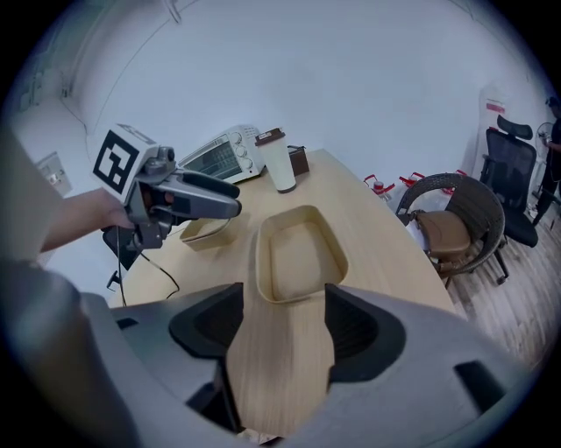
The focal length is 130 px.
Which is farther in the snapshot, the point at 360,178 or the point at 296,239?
the point at 360,178

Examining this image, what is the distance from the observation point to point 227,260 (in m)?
0.271

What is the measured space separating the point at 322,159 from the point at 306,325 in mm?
637

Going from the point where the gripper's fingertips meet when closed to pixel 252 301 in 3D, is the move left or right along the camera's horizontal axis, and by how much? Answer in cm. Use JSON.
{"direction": "left", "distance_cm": 4.0}

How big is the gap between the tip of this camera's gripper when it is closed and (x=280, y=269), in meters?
0.109

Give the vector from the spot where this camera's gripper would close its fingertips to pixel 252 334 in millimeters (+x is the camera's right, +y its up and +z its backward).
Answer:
(-34, -103, -37)

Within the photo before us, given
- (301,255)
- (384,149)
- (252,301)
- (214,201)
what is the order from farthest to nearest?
(384,149) → (301,255) → (252,301) → (214,201)

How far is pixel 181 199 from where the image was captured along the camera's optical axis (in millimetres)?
117

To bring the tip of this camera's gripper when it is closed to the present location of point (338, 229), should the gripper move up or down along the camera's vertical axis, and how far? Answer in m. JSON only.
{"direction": "up", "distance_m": 0.035}

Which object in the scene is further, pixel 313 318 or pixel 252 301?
pixel 252 301

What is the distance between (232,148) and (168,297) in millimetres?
608

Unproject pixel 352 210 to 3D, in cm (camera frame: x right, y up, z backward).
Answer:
(15.2, 2.1, -26.5)

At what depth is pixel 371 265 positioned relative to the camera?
16.6 centimetres

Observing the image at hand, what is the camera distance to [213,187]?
20.6cm

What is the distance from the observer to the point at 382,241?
186 millimetres

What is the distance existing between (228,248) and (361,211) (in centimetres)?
31.2

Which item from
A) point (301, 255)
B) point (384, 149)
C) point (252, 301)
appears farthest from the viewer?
point (384, 149)

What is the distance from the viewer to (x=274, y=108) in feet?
2.039

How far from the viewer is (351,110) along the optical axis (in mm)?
580

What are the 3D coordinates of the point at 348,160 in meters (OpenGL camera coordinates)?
(0.431, 0.389, -0.767)

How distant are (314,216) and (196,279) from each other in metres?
0.290

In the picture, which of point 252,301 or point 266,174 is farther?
point 266,174

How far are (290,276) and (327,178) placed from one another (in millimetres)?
341

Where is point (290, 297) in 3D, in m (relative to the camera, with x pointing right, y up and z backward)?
(0.012, -0.109, -0.170)

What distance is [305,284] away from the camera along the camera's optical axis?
0.178 meters

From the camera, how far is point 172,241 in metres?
0.443

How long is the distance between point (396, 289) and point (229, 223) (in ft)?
1.095
